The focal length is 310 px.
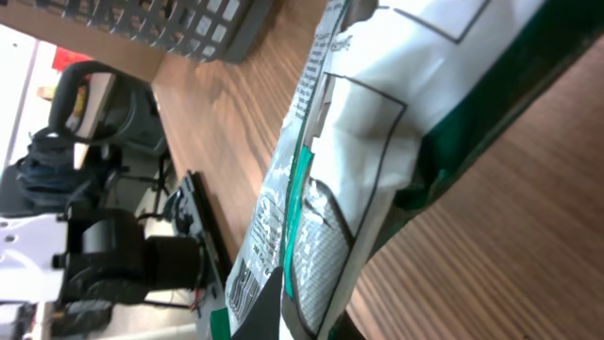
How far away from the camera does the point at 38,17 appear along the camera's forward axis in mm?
563

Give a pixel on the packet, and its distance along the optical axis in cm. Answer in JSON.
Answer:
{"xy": [378, 142], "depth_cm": 6.4}

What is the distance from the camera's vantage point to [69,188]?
207.0 cm

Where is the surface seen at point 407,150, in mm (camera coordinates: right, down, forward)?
(23, -4, 65)

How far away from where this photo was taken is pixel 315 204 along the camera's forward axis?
0.068 meters

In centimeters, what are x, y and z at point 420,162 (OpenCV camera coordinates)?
(2.6, -0.1, 6.6)

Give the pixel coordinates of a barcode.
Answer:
[240,281]

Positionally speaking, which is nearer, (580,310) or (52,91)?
(580,310)

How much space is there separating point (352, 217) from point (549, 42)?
47 mm

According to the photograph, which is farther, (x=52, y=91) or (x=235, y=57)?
(x=52, y=91)

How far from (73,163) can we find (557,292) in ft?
8.095

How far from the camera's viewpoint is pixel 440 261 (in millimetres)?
205

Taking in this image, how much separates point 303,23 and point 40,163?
94.80 inches

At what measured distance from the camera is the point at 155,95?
71.4cm

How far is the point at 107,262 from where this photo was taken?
0.864 feet

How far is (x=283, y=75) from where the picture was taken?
368 mm

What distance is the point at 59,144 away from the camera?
6.507 feet

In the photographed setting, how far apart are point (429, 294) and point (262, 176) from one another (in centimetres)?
21.6

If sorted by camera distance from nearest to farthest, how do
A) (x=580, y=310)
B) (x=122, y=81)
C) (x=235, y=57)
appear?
1. (x=580, y=310)
2. (x=235, y=57)
3. (x=122, y=81)
